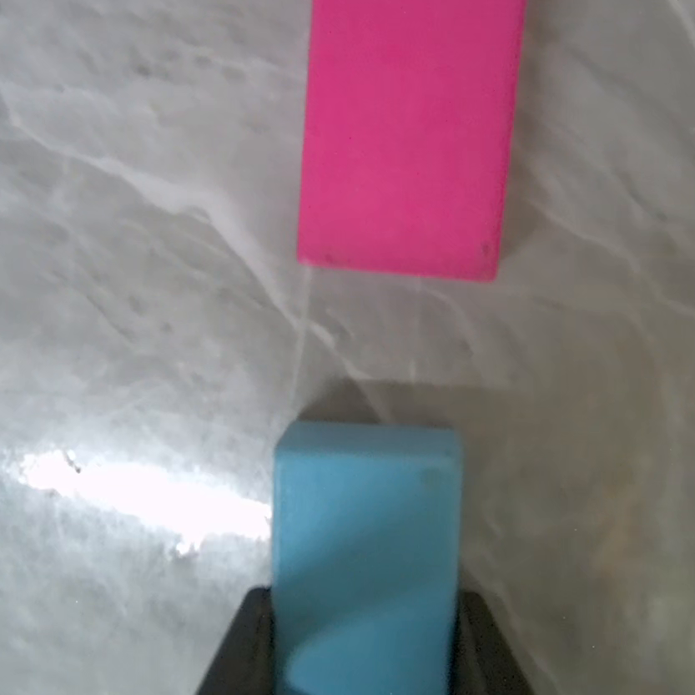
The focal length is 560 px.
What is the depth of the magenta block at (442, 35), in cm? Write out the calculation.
Actual size ≈ 2.8 cm
Edges: (311, 24), (521, 43)
Size in pixels = √((521 − 311)² + (43 − 24)²) = 211 px
Depth = focal length × actual size ÷ size in pixels = 560 × 2.8 ÷ 211 = 7.4 cm
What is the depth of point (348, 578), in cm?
8.6
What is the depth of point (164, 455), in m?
0.101
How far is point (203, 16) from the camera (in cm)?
9.1
